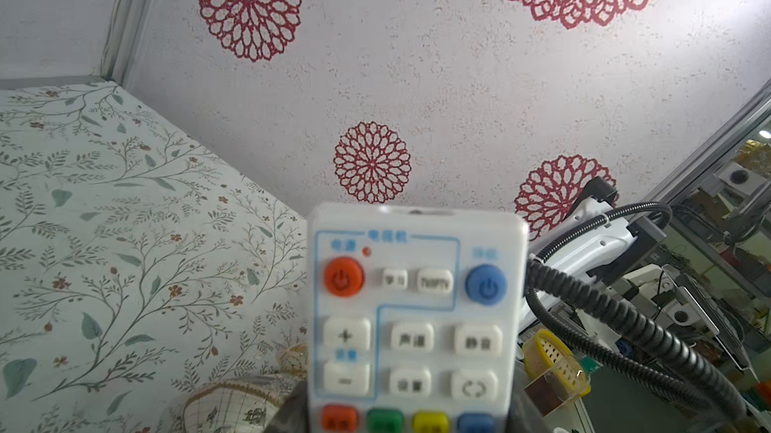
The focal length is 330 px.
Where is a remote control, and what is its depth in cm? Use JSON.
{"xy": [418, 275], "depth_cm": 7.1}
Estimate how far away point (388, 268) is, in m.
0.071
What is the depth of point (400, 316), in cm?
7.3
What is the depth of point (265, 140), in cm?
72.7
